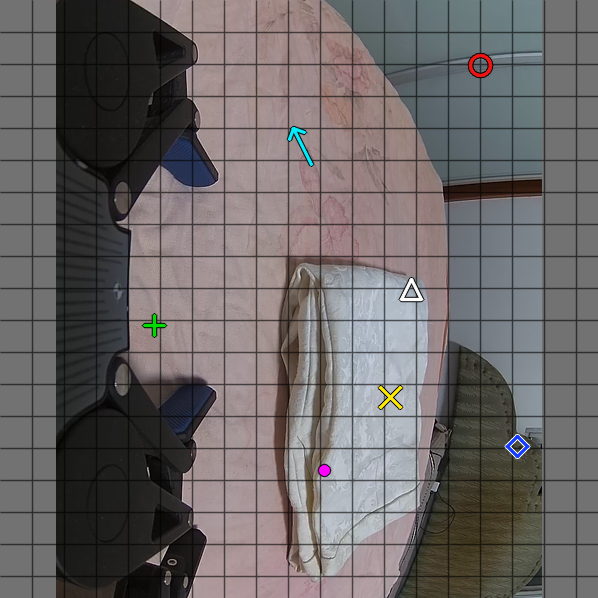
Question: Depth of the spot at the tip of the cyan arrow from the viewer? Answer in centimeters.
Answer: roughly 19.9 cm

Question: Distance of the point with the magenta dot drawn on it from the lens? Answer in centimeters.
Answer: roughly 18.7 cm

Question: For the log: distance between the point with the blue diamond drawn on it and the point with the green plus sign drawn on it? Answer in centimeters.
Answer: roughly 156.7 cm

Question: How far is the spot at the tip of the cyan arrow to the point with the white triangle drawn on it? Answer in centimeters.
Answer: roughly 19.2 cm

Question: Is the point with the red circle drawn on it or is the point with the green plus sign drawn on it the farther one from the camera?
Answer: the point with the red circle drawn on it

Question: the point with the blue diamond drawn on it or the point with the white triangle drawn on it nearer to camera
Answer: the point with the white triangle drawn on it

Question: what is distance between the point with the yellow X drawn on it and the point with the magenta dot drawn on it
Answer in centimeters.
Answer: roughly 12.9 cm

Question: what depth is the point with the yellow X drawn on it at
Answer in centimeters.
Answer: roughly 29.3 cm

